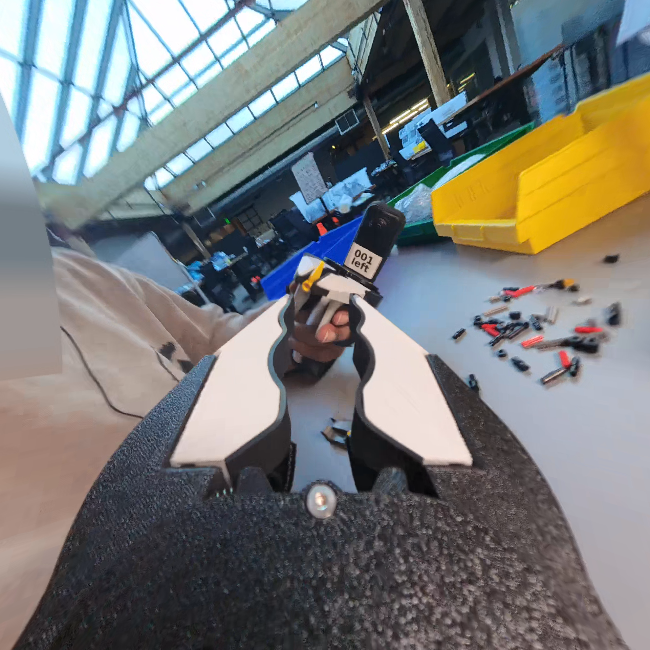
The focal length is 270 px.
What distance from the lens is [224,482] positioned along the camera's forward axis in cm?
6.2

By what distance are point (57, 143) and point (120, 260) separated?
3571mm

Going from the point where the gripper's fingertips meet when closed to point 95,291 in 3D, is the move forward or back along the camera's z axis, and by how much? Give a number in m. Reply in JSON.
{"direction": "forward", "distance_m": 0.163}

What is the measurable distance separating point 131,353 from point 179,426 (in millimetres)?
258

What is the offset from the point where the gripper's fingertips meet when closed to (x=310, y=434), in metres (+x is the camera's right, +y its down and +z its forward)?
(-0.014, 0.125, 0.123)

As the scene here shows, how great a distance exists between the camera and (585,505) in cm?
13.4

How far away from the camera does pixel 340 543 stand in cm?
4.6

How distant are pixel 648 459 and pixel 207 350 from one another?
44.6 centimetres

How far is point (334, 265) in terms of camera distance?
0.946ft

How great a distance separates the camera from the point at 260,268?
4.864 metres

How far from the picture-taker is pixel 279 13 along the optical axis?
4654mm

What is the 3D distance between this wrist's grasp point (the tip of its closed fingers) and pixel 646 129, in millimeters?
418

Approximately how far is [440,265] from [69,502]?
50.5cm

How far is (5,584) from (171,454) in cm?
17.5

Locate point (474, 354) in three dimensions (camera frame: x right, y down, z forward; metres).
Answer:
(0.140, 0.027, 0.255)

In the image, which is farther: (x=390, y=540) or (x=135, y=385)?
(x=135, y=385)

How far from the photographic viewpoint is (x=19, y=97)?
12.787 feet

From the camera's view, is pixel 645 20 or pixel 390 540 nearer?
pixel 390 540

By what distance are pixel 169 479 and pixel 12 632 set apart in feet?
0.584

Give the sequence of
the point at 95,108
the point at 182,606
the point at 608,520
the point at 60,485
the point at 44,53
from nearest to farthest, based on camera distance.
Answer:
the point at 182,606 < the point at 608,520 < the point at 60,485 < the point at 44,53 < the point at 95,108

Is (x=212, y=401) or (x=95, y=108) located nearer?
(x=212, y=401)

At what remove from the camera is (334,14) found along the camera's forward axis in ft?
13.115

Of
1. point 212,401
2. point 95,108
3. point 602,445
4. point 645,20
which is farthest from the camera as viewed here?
point 95,108

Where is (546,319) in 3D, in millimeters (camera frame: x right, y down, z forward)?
(199, -5, 245)

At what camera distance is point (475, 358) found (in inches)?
9.87

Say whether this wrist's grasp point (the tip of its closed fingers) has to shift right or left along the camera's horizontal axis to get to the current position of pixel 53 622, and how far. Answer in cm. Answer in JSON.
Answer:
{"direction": "left", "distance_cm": 4.1}

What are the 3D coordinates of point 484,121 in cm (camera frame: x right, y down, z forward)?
(195.1, -249.8, 334.0)
